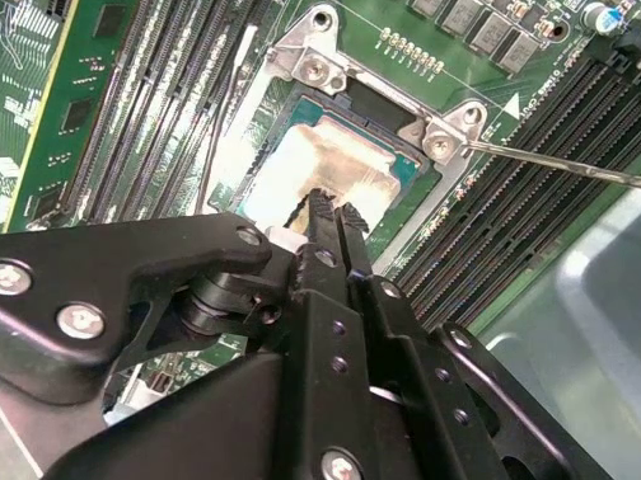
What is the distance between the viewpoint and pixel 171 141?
0.17m

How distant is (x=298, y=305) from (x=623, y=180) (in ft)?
0.24

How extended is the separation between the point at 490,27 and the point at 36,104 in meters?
0.14

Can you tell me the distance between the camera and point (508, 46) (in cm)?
15.2

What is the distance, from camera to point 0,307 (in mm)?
60

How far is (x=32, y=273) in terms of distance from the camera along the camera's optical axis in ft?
0.22

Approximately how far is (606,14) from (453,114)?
47 mm

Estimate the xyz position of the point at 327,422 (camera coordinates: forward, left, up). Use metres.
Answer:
(0.068, -0.001, -0.025)

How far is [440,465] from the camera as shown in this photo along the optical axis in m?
0.07

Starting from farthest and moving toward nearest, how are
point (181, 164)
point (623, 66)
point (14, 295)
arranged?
point (181, 164) → point (623, 66) → point (14, 295)

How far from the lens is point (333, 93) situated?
6.30 inches

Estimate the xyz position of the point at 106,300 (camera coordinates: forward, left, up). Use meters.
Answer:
(0.071, 0.031, -0.009)

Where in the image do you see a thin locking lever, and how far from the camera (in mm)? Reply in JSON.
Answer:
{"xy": [572, 166], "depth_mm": 121}

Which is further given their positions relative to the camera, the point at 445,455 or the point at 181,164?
the point at 181,164

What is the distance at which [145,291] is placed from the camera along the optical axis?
8.6 cm

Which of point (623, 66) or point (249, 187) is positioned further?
point (249, 187)

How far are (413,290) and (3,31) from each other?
166 mm

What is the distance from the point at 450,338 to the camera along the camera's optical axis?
11.7cm
